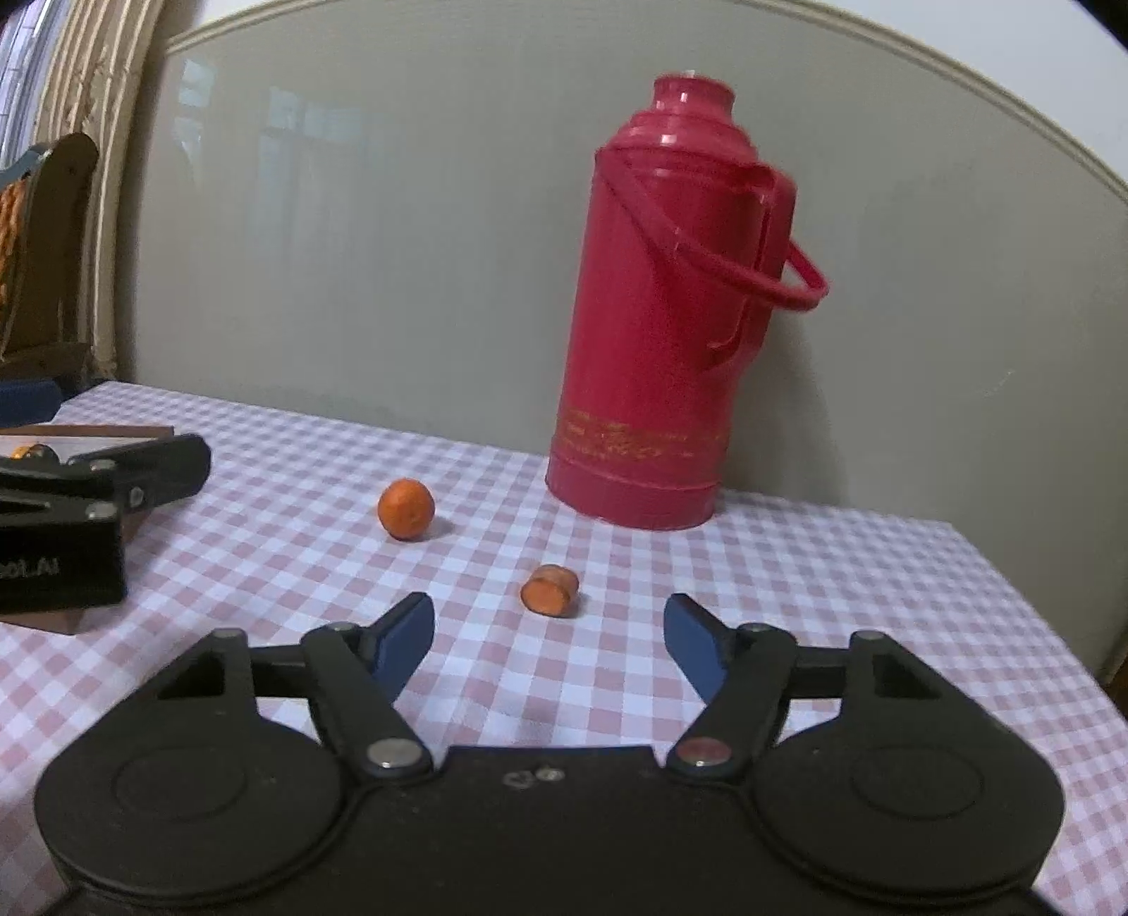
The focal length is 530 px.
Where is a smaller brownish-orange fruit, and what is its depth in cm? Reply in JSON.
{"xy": [405, 510], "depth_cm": 32.5}
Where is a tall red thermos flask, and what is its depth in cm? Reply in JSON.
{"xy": [687, 239], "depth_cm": 27.4}
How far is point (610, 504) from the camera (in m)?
0.398
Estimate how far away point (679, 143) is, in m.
0.304
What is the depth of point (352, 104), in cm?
44.4
